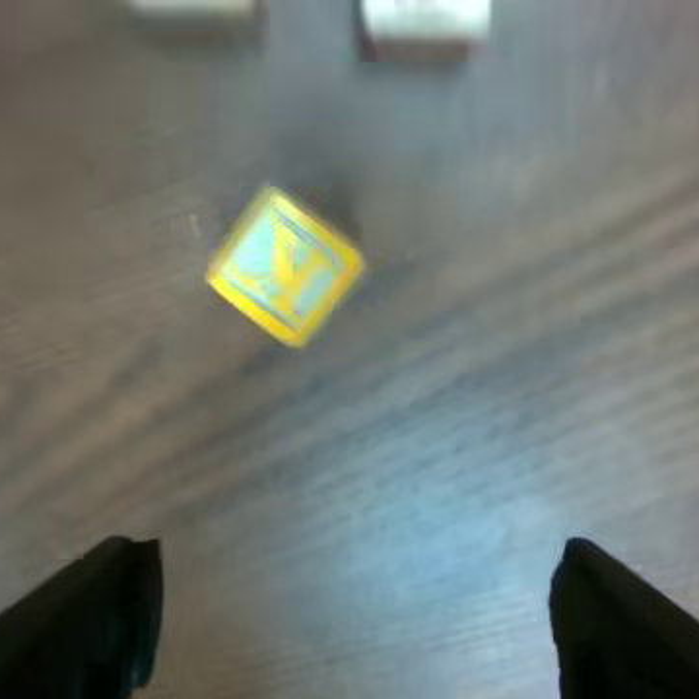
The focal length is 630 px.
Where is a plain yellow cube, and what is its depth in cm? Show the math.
Location: (286, 266)
Edge pixels: (232, 229), (335, 306)
Apparent size = sqrt((335 - 232)^2 + (306 - 229)^2) = 129 px
Physical size ≈ 3.2 cm
Depth = focal length * physical size / apparent size = 630 * 3.2 / 129 = 15.6 cm
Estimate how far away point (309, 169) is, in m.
0.18
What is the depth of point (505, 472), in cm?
20.3
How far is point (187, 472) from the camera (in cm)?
20.8
